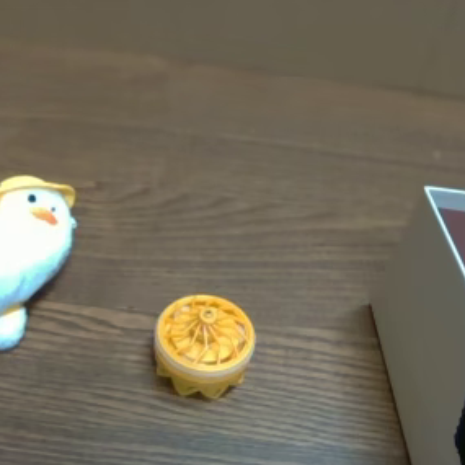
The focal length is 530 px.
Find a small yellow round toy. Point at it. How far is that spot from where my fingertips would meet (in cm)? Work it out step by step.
Where the fingertips would meet: at (199, 403), depth ≈ 9.5 cm
Small yellow round toy: at (204, 327), depth ≈ 27.6 cm
Ahead = object depth − fingertip depth = 27.6 − 9.5 = 18.1 cm
Right of the fingertips ≈ 0.1 cm
Down from the fingertips ≈ 2.4 cm
Straight-line distance = √(ahead² + right² + down²) = √(18.1² + 0.1² + 2.4²) = 18.3 cm
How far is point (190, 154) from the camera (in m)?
0.448
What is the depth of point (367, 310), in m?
0.332
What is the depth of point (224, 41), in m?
0.578
